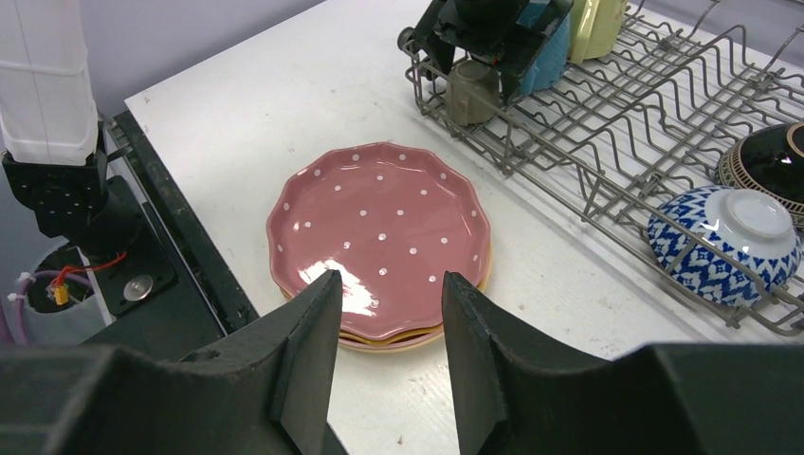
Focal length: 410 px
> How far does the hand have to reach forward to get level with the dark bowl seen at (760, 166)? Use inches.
8.1in.
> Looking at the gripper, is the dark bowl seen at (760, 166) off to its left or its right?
Right.
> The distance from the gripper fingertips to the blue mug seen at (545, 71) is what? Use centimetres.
44.9cm.
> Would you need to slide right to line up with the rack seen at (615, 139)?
Yes.
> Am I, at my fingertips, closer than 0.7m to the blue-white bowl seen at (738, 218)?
Yes.
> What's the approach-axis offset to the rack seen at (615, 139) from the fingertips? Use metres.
0.302m.
